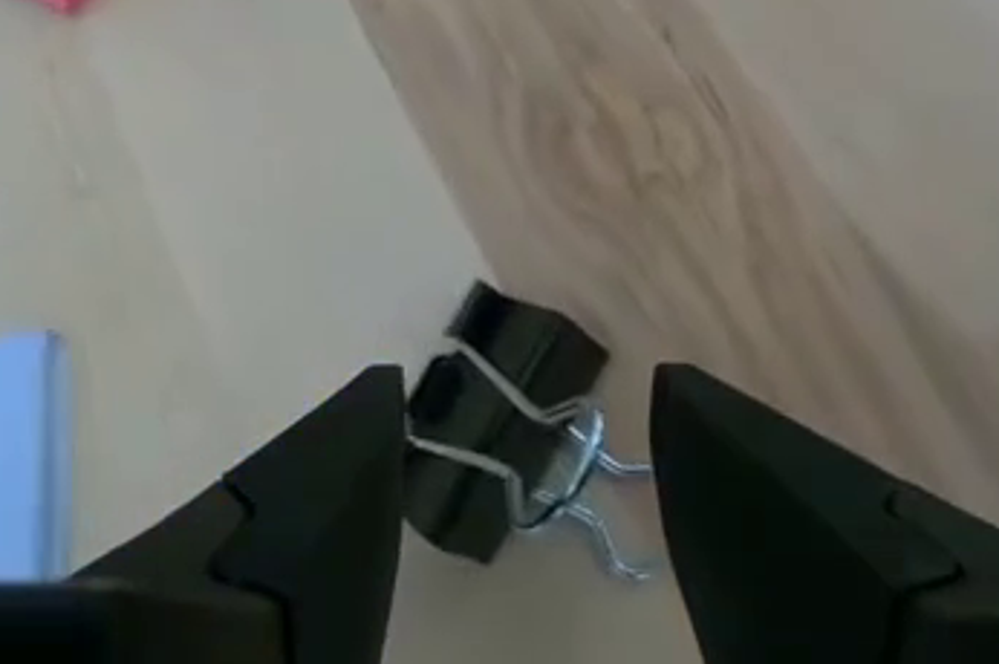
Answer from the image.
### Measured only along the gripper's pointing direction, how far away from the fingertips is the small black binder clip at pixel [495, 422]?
~0.7 cm.

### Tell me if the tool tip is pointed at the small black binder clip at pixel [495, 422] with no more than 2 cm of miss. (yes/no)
Yes.

